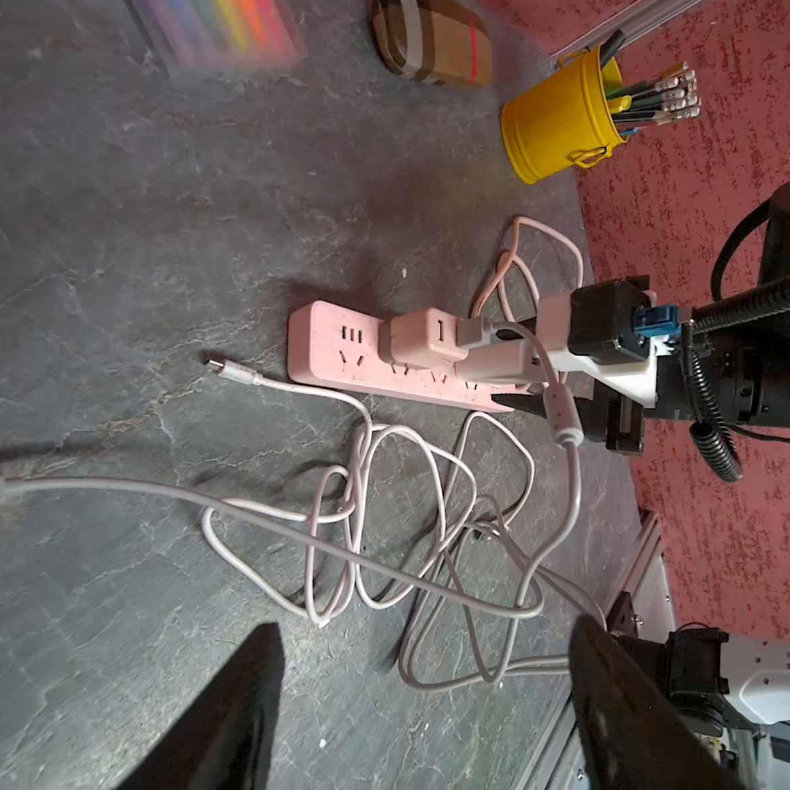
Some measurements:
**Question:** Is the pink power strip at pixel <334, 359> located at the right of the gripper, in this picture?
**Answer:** No

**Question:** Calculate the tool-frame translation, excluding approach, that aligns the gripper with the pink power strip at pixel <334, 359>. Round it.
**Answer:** 5 cm left / 2 cm down.

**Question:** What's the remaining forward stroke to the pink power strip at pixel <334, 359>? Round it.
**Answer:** 18 cm forward.

